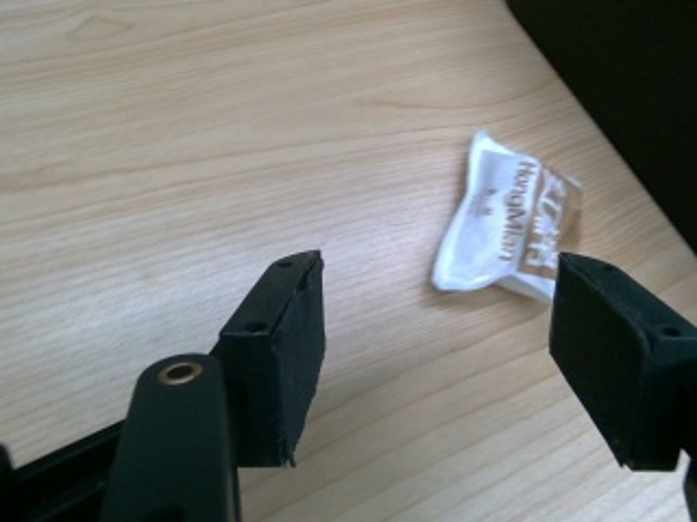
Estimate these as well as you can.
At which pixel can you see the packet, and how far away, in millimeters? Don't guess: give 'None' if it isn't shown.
<497, 225>, 151 millimeters

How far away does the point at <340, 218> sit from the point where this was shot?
~157 millimeters.

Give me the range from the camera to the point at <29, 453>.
~121 millimeters.

